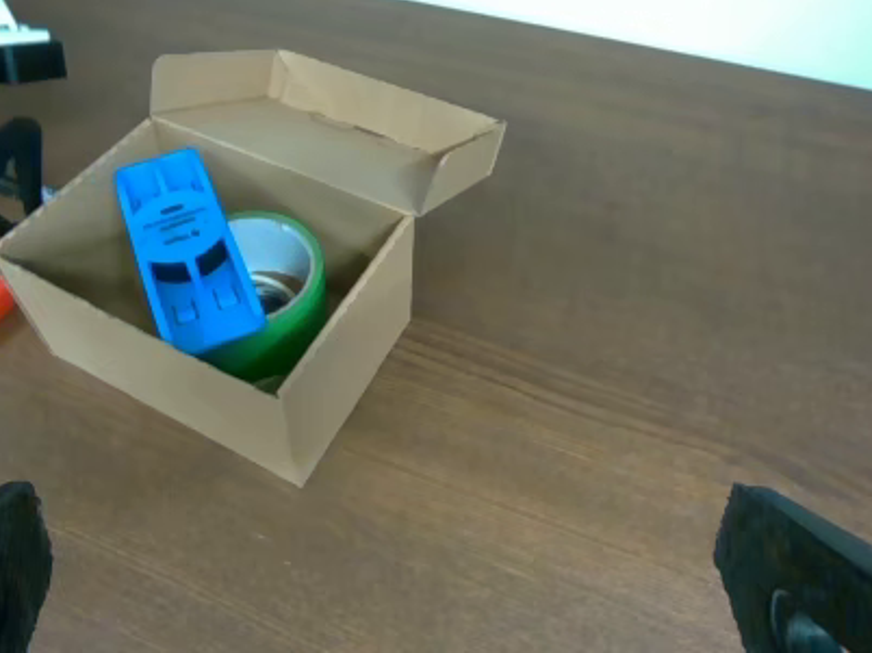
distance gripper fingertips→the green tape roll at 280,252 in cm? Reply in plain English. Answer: About 34.7 centimeters straight-line.
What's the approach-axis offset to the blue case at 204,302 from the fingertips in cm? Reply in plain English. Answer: 25.7 centimeters ahead.
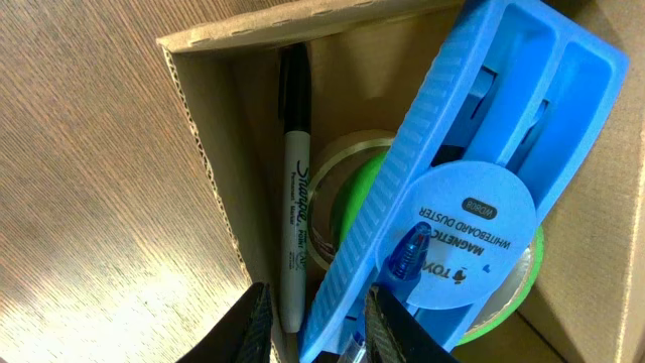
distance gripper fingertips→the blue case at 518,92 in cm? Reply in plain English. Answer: About 8.2 centimeters straight-line.
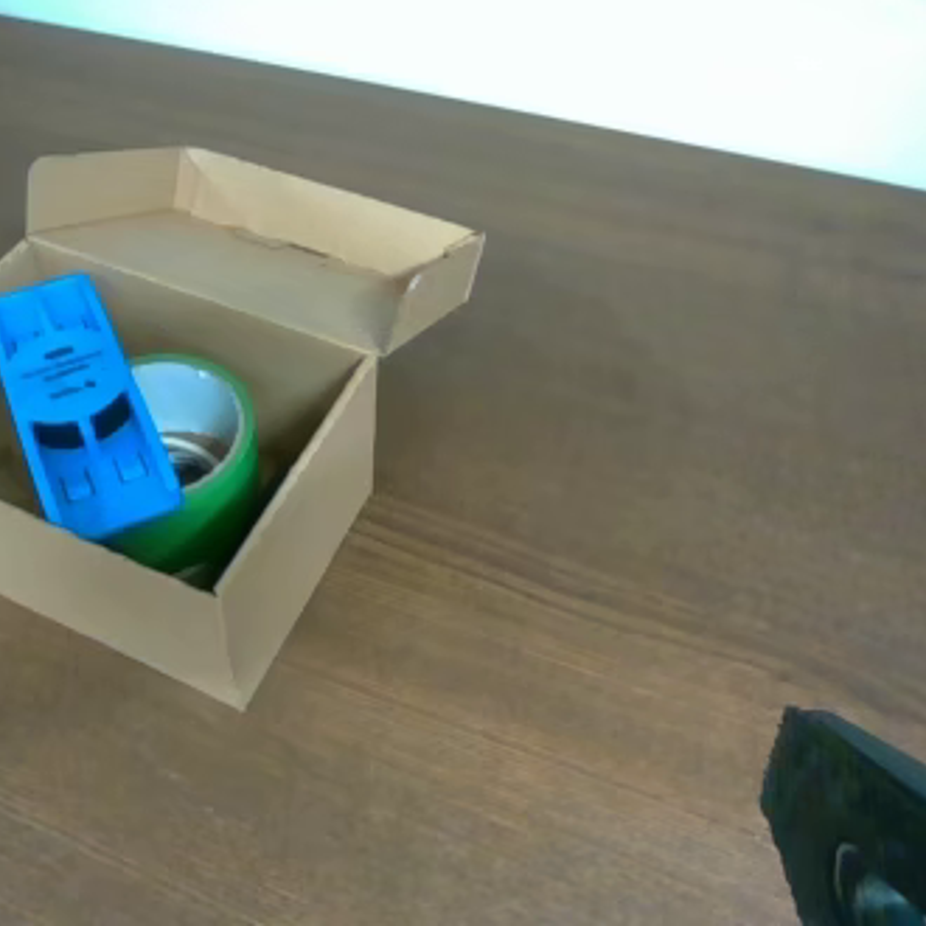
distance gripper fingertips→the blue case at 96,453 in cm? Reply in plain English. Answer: About 29.8 centimeters straight-line.
